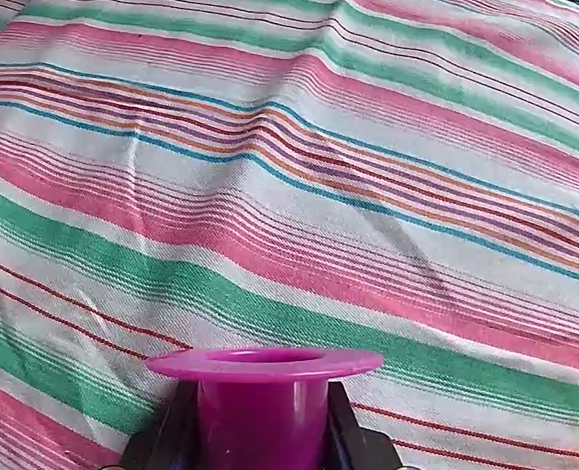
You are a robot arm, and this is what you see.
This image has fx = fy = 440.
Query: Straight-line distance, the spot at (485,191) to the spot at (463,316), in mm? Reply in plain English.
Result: About 57 mm apart.
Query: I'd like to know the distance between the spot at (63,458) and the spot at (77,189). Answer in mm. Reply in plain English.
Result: Estimated: 99 mm.
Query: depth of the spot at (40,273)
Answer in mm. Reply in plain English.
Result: It's 136 mm away.
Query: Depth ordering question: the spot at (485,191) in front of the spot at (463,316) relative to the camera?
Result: no
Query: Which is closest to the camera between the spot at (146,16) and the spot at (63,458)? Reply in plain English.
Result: It's the spot at (63,458).
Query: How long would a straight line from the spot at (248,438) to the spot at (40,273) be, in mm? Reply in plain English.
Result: approx 96 mm
